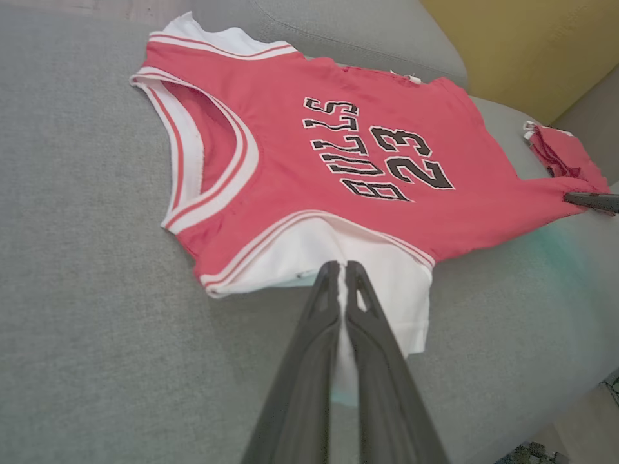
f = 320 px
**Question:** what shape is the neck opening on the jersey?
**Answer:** a rounded, elongated loop

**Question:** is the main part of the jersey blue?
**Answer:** no, the main part of the jersey is red.

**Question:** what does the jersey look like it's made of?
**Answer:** it looks like a soft, thin fabric.

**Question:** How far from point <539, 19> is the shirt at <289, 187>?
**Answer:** 77.9 cm

